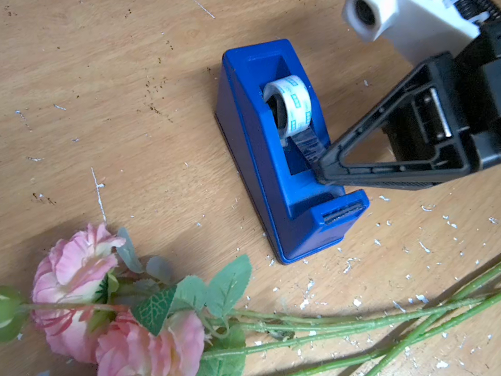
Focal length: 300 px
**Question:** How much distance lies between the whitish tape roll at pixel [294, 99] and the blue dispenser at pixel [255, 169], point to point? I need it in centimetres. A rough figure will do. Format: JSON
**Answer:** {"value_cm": 5}

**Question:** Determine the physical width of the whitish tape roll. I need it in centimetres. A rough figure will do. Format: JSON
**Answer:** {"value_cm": 3}

